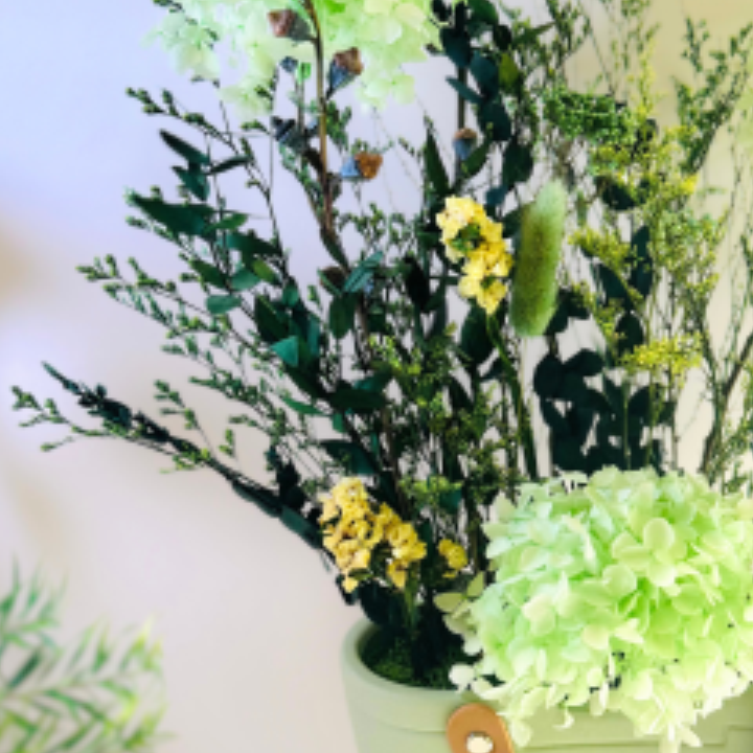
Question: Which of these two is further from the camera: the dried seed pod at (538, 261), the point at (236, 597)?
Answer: The point at (236, 597) sits farther back.

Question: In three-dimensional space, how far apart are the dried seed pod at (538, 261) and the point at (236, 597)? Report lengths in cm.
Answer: Around 28.1 centimeters.

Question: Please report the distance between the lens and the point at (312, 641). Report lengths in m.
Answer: The point at (312, 641) sits about 0.726 meters away.

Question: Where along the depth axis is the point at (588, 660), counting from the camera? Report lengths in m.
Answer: The depth is 0.493 meters.

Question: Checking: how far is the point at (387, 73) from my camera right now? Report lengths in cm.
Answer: It's roughly 50.6 centimeters from the lens.

